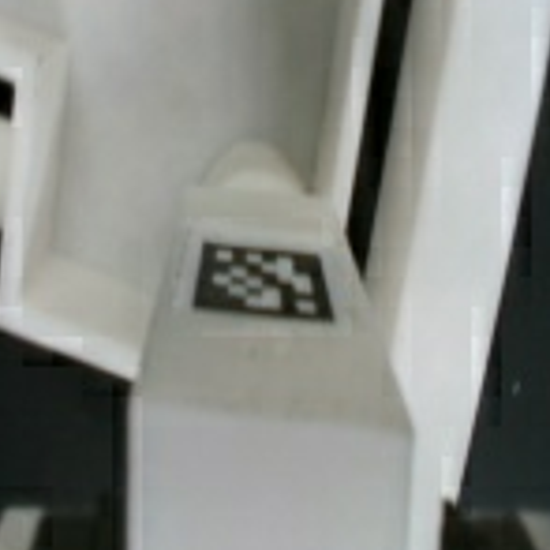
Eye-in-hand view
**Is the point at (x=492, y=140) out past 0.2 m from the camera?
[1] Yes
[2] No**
2

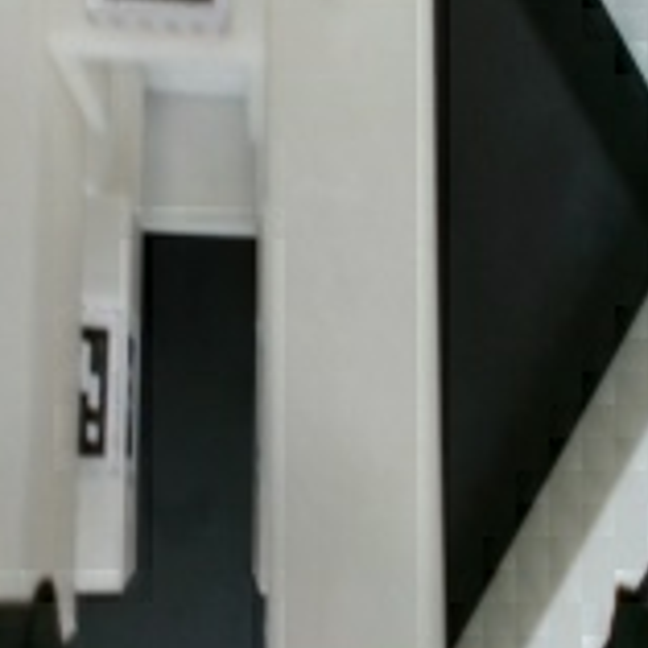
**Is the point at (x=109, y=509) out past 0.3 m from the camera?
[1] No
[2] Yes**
1

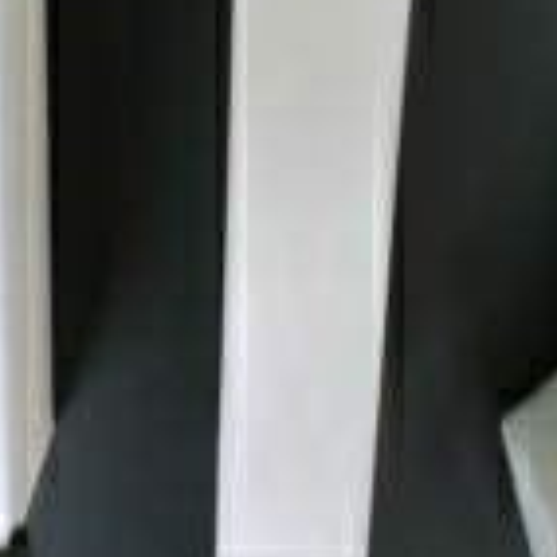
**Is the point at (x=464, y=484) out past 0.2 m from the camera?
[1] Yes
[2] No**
2

